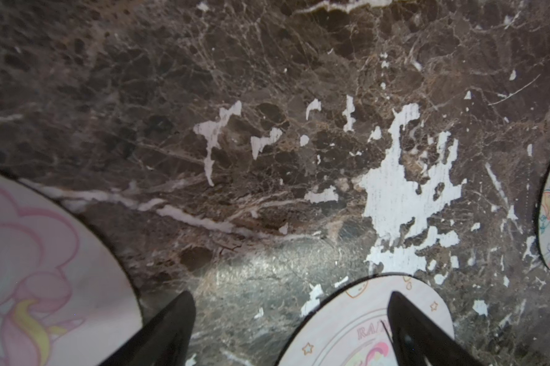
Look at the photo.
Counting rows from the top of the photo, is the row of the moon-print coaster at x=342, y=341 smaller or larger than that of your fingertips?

larger

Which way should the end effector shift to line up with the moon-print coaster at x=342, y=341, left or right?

right

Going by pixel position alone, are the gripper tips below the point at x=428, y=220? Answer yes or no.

yes

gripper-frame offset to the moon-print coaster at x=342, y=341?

right by 3.9 cm, down by 7.7 cm, forward by 2.5 cm

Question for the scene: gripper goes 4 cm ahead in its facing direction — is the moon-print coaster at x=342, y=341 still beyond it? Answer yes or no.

no

